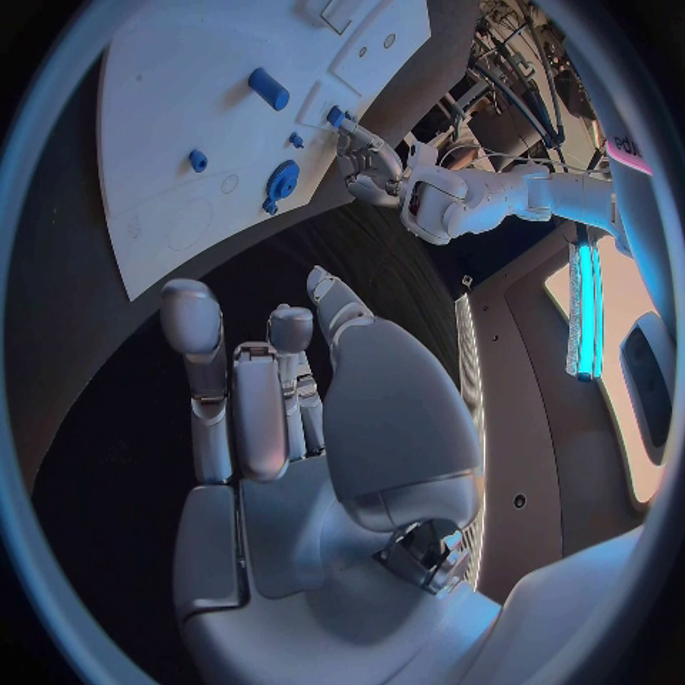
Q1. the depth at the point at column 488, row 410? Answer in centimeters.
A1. 120.9 cm.

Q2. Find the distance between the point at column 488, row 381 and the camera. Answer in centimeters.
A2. 135.4 cm.

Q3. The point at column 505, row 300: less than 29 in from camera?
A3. No.

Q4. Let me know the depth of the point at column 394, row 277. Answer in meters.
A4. 1.473 m.

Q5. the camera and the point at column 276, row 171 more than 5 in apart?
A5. Yes.

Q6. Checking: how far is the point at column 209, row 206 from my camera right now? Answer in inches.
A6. 6.7 in.

